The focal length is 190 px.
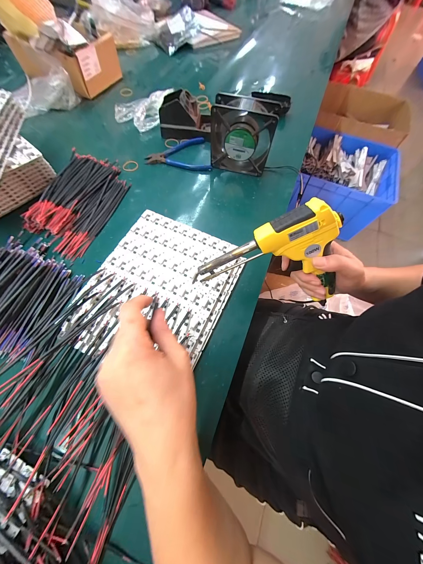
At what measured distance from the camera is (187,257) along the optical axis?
1.056 ft

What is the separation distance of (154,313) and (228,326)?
0.134 metres

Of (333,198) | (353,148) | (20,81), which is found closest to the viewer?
(20,81)

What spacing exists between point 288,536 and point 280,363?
31.9 cm

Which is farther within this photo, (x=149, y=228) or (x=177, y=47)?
(x=177, y=47)

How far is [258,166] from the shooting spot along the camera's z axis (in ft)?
1.345

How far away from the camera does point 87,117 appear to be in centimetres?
52.4

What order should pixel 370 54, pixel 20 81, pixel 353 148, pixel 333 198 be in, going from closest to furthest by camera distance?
pixel 20 81 < pixel 333 198 < pixel 353 148 < pixel 370 54

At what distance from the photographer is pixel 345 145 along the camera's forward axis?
1.295 m

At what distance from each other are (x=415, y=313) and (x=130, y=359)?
0.255m

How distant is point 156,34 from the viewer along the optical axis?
0.699 m

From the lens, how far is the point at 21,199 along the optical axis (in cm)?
37.6

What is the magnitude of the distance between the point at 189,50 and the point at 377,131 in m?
1.351

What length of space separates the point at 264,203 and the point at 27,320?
0.462 m

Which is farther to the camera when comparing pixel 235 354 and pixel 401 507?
pixel 235 354

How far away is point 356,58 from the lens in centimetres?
149.5

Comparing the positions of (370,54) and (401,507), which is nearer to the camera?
(401,507)

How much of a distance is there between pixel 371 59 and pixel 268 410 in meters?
2.694

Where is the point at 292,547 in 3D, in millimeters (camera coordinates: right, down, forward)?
(130, 429, 307)

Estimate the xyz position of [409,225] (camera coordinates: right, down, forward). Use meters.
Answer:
(1.670, -0.478, 1.600)

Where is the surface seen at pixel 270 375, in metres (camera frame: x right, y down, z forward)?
(0.087, 0.139, 0.280)

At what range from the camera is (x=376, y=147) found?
1.264m

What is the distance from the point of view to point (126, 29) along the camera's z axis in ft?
2.185
